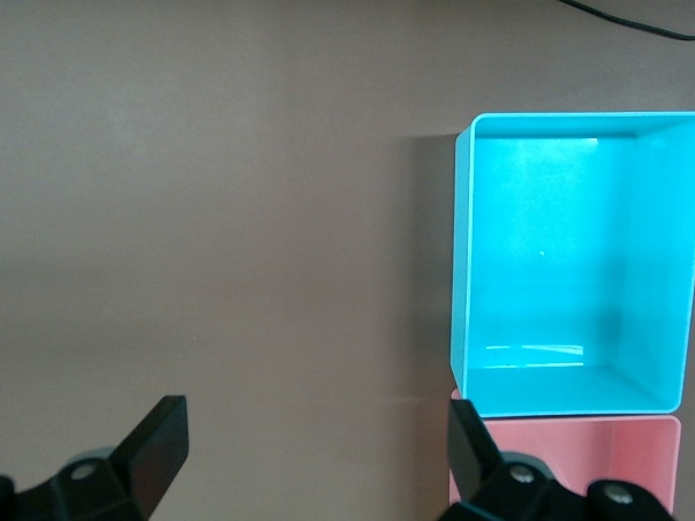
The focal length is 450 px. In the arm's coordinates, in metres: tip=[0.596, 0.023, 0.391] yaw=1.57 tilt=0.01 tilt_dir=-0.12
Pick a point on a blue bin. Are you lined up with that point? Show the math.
Blue bin: pixel (460, 266)
Going straight down, the gripper lands at: (339, 254)
Offset right in the image ≈ 0.138 m
Offset up in the image ≈ -0.009 m
Image right, in the arm's axes = (cos(yaw), sin(yaw)) = (cos(1.57), sin(1.57)) = (0.001, 1.000)
Image up, in the arm's axes = (-sin(yaw), cos(yaw)) = (-1.000, 0.001)
Move = offset right · image right + offset up · image up = 0.138 · (0.001, 1.000) + (-0.009) · (-1.000, 0.001) = (0.009, 0.138) m
Goal = tip + move = (0.596, 0.023) + (0.009, 0.138) = (0.605, 0.161) m
Length of the move = √(0.009² + 0.138²) = 0.138 m
Lined up (within 0.02 m)? 0.138 ≥ 0.02, so no
